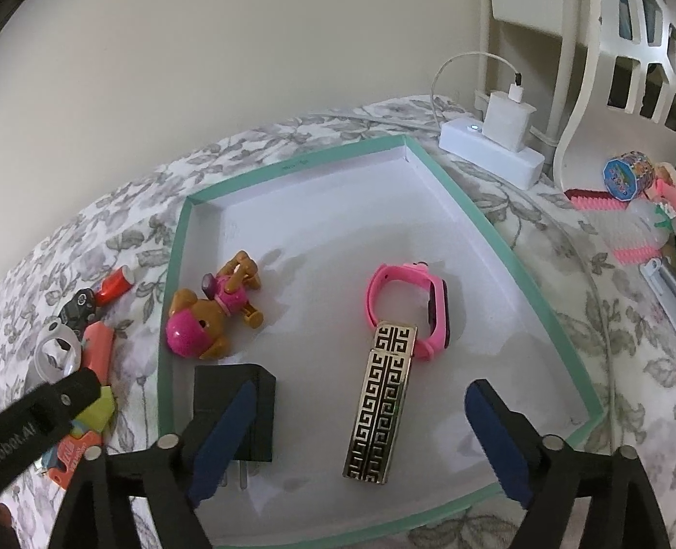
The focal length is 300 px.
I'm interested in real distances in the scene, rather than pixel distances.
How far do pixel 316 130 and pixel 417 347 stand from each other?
1.088ft

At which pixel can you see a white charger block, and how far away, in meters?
(508, 121), 0.226 meters

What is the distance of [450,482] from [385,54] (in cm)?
53.2

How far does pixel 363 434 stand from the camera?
0.123 metres

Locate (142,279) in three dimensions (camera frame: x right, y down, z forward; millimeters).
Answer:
(-195, 1, 251)

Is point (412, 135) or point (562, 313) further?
point (412, 135)

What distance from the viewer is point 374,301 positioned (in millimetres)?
181

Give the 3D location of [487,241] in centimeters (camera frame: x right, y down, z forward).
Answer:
(10.4, -2.4, 19.0)

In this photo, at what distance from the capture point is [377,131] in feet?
1.132

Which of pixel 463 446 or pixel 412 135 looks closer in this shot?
pixel 463 446

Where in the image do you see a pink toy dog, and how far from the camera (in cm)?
(207,325), 16.5 cm

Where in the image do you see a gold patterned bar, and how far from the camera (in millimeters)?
[382,407], 126 millimeters

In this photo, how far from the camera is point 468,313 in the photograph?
0.175 m

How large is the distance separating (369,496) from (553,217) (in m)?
0.270

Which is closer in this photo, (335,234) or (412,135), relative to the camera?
(335,234)

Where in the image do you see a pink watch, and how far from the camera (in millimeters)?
(416, 296), 188 millimeters

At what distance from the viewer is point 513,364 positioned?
0.149 metres

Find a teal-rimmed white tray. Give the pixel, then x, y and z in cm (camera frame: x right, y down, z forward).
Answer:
(517, 269), at (11.2, -0.5, 16.3)

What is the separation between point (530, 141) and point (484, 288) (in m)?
0.305

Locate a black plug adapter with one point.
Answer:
(241, 388)

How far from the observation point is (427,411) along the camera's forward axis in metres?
0.143

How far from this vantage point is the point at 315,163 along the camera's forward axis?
0.915 ft

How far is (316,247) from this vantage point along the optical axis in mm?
230
